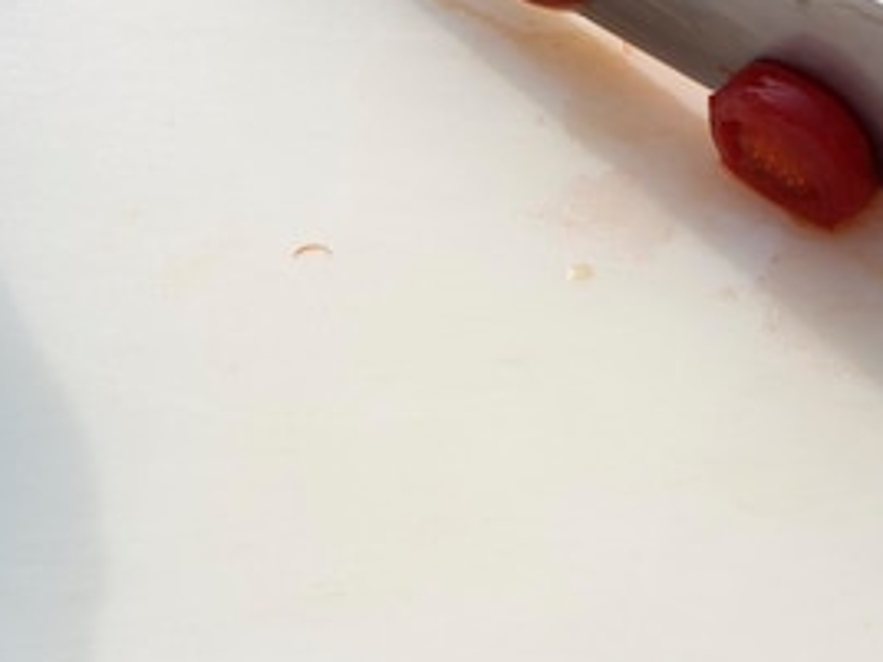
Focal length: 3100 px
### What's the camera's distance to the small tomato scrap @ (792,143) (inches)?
24.6 in

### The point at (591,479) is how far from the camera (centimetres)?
61.8 cm

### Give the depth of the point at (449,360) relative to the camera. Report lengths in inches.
24.9 in

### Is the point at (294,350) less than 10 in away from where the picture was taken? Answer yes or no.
No

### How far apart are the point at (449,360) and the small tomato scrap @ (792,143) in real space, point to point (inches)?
3.3 in

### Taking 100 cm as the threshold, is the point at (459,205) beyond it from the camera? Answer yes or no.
No

